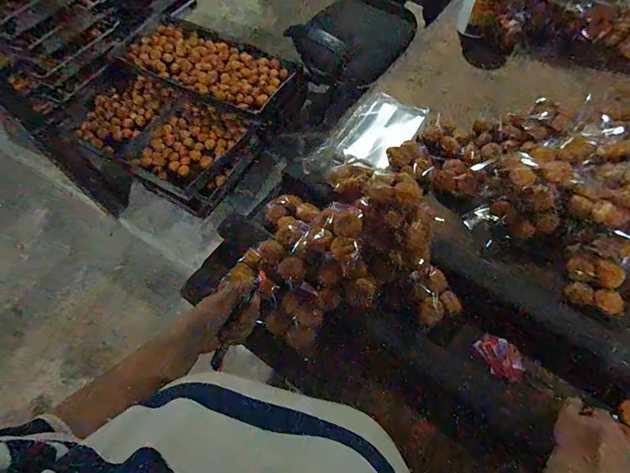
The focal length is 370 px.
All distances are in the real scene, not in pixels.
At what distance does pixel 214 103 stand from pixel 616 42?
108.4cm

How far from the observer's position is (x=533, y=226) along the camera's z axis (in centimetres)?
74.2

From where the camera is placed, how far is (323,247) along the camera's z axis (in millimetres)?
640

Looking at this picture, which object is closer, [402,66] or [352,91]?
[352,91]

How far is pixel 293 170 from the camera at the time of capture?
0.83 m

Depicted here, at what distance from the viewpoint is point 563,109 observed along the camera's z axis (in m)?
0.88

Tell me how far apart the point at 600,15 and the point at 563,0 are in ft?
0.34

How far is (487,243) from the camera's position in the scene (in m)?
0.76

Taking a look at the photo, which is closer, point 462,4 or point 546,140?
point 546,140

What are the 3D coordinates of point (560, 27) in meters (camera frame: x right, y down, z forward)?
(0.687, -0.584, 1.045)

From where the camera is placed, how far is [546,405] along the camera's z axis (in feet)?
1.89

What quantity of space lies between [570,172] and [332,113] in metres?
0.50

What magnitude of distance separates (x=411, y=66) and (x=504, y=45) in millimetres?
286

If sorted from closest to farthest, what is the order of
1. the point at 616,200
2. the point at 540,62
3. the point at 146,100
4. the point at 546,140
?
1. the point at 146,100
2. the point at 616,200
3. the point at 546,140
4. the point at 540,62

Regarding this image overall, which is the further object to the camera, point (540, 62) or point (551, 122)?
point (540, 62)

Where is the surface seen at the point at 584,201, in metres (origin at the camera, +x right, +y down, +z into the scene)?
(0.522, -0.069, 0.725)

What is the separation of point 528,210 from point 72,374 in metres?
0.85

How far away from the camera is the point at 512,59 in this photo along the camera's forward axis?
40.81 inches

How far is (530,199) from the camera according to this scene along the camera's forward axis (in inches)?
29.21

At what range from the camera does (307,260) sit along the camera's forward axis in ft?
2.12

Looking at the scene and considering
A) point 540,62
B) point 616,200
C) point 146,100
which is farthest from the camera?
point 540,62

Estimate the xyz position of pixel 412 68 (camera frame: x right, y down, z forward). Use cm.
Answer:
(26.8, -46.2, 102.6)

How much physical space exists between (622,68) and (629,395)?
863 mm
